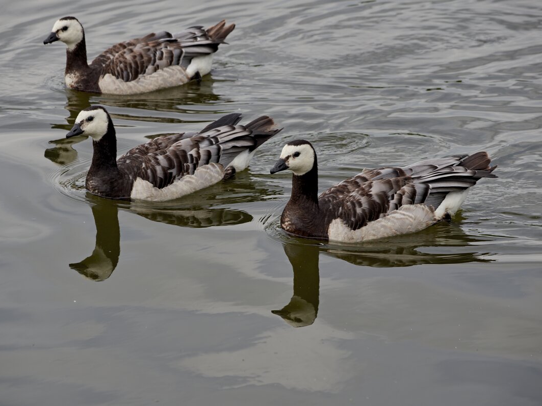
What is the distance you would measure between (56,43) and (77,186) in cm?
941

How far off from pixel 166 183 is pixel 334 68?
6.89 metres

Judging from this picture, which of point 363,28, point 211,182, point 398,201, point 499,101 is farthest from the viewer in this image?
point 363,28

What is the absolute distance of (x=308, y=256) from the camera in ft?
32.8

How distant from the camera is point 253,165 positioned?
517 inches

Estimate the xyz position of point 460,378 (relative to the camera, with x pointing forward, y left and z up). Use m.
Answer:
(7.38, -1.84, -1.71)

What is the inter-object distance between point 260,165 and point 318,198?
2542mm

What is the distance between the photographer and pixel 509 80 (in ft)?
52.5

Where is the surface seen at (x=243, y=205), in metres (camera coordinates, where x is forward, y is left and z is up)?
(11.56, 0.41, -0.03)

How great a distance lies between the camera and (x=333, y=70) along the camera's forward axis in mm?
17160

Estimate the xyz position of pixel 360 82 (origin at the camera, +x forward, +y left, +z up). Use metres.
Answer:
(16.38, -1.93, 2.60)

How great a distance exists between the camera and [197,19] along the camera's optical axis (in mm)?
21085

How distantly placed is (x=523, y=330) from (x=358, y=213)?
2840 millimetres

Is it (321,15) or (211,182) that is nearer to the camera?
(211,182)

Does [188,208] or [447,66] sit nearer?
[188,208]

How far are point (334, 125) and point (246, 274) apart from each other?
5715 millimetres

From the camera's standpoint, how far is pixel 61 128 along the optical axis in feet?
48.3

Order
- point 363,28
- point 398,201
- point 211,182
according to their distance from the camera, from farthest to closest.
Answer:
point 363,28
point 211,182
point 398,201

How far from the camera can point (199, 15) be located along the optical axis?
21398 millimetres

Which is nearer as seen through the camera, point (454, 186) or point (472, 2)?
point (454, 186)

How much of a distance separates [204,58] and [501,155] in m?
7.48

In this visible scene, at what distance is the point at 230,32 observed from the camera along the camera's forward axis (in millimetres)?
18661

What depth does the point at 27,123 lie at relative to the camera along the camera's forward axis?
585 inches
